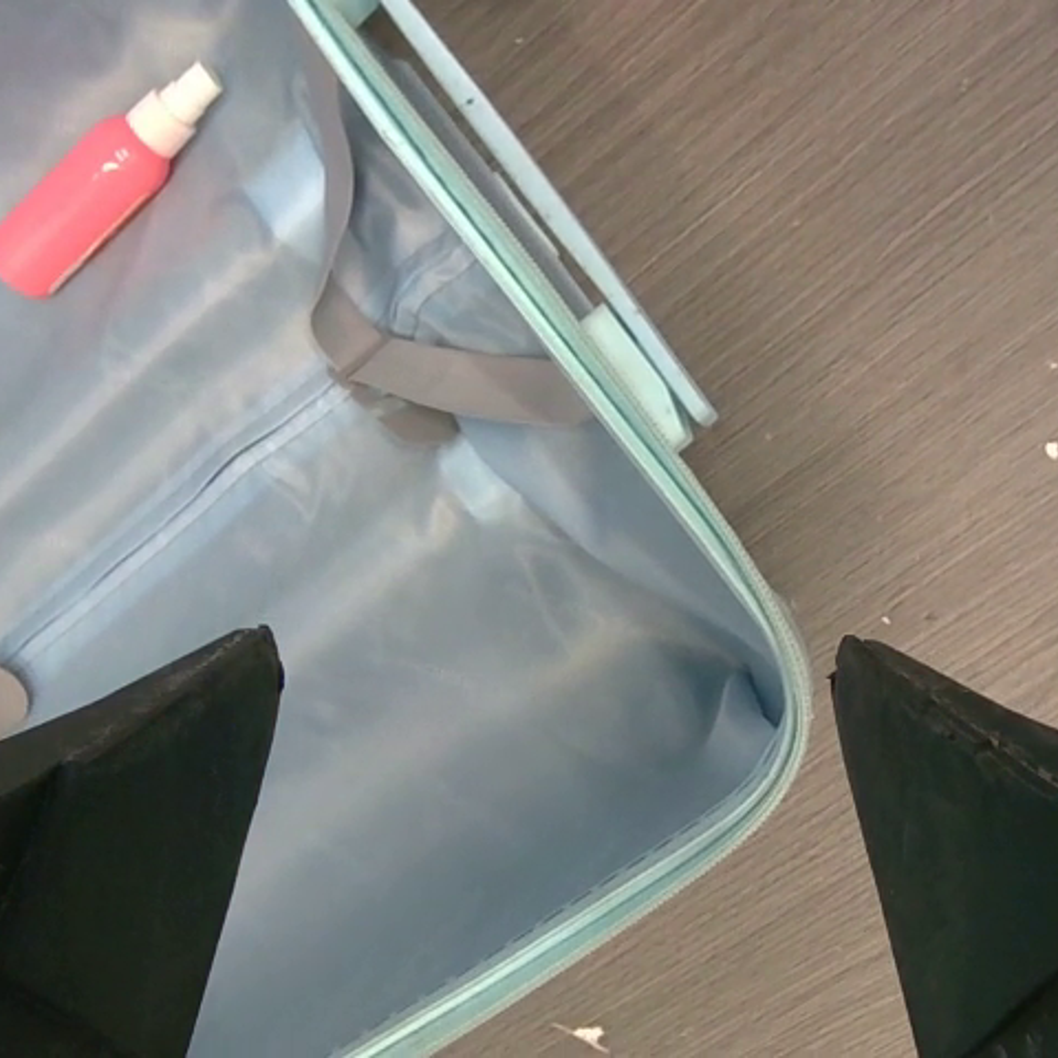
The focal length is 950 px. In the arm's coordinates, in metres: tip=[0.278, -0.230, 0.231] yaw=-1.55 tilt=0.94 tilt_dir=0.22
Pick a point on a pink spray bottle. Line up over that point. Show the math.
Pink spray bottle: at (80, 203)
Where the gripper would land: (684, 611)
Offset right in the picture: about -0.256 m
Offset up in the picture: about 0.164 m
Picture right, in the arm's axes = (cos(yaw), sin(yaw)) = (cos(-1.55), sin(-1.55)) = (0.021, -1.000)
Picture up, in the arm's axes = (-sin(yaw), cos(yaw)) = (1.000, 0.021)
Move = offset right * picture right + offset up * picture up = -0.256 * (0.021, -1.000) + 0.164 * (1.000, 0.021) = (0.159, 0.259) m
New position = tip + move = (0.278, -0.230) + (0.159, 0.259) = (0.437, 0.029) m
Distance to move = sqrt(0.159^2 + 0.259^2) = 0.304 m
Lined up before the move (within 0.02 m)? 0.304 >= 0.02, so no
